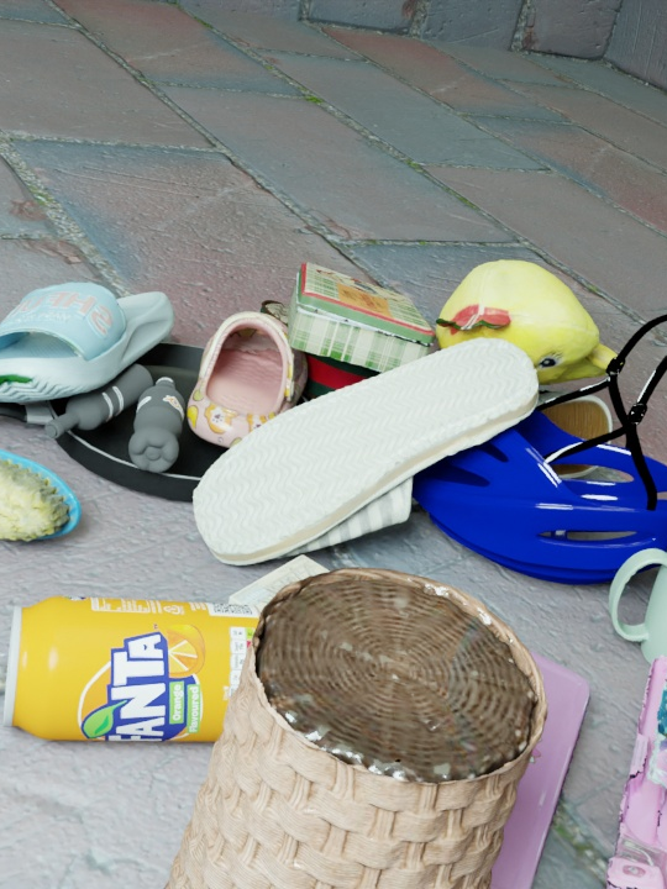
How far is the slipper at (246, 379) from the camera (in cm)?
94.2
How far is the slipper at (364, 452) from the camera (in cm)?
83.5
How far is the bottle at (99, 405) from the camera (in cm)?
86.6
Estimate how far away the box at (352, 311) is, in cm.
97.6
